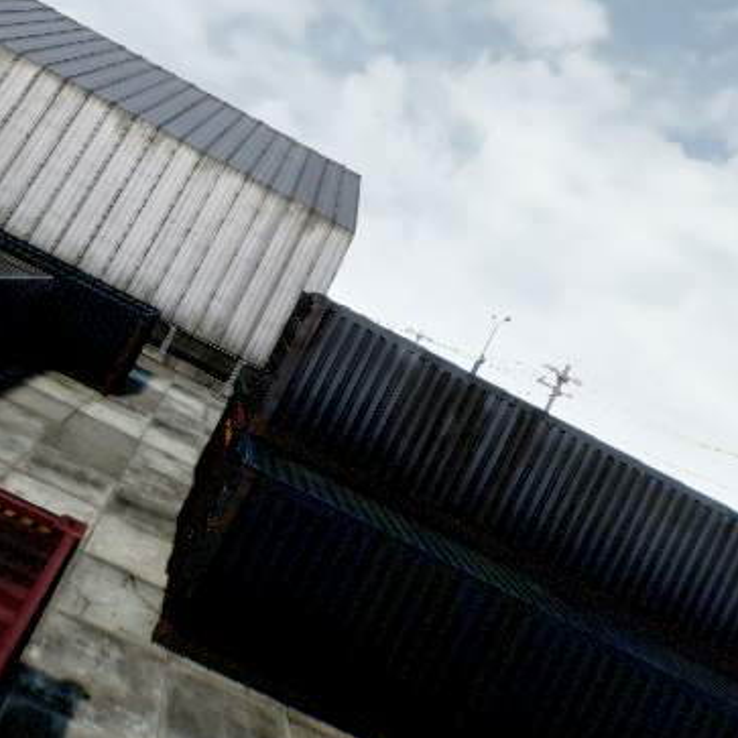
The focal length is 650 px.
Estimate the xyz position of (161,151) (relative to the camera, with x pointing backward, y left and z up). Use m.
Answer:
(-34.53, 11.79, 12.42)

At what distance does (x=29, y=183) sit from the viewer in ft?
105

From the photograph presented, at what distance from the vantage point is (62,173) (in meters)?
32.7

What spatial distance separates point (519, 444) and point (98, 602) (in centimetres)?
837

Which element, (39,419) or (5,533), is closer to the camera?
(5,533)

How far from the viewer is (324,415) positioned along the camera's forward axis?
13063mm

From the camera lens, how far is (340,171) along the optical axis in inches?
1843

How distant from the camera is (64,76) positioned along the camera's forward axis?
33128mm

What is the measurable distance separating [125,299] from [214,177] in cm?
1450

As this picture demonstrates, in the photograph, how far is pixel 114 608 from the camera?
1049 centimetres

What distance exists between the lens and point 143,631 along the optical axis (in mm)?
10396

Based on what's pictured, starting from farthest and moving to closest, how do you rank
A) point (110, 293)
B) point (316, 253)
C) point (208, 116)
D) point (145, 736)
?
point (208, 116) → point (316, 253) → point (110, 293) → point (145, 736)

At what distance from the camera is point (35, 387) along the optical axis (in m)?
18.5

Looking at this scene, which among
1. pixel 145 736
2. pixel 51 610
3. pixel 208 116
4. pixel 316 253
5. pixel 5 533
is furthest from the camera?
pixel 208 116

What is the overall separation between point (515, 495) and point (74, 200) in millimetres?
29034

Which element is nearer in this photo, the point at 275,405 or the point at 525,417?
the point at 275,405

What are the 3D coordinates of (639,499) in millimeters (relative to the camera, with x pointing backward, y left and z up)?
(-14747, -5449, -2510)

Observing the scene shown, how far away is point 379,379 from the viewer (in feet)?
43.3

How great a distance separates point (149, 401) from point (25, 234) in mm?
15038

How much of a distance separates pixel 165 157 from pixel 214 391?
44.9 feet

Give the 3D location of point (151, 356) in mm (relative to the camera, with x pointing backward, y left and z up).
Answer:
(-33416, 11505, 745)

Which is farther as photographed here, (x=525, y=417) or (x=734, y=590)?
(x=734, y=590)

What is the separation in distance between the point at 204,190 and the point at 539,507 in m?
27.7
